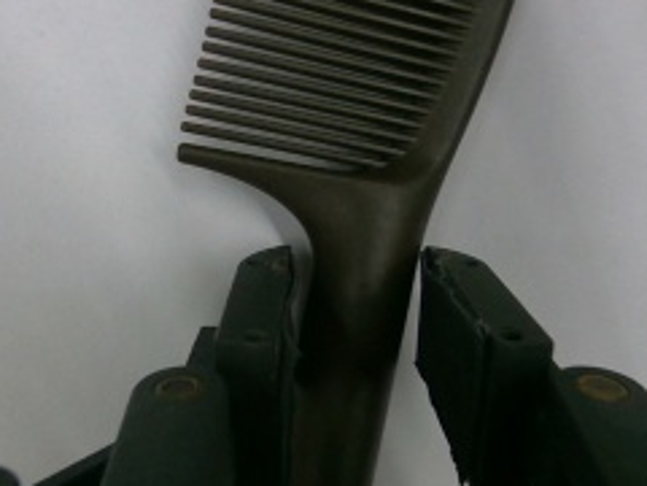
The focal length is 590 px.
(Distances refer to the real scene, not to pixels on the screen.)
1. Judging from the image, how far is the point at column 133, row 292 from the point at column 349, row 74?
around 5.5 centimeters
2. Let me know the depth of the point at column 133, row 292.
around 10.6 centimeters
3. Estimate the distance between the camera and the point at column 14, row 241.
around 10.1 centimeters
4. Can you tell how far the point at column 138, row 319 is from the camera?
around 10.7 centimeters
5. Tell me the distance from the viewpoint to the point at column 351, row 325.
around 9.0 centimeters
6. how far is the point at column 14, row 241 from the point at column 354, row 349 in real life
around 6.2 centimeters
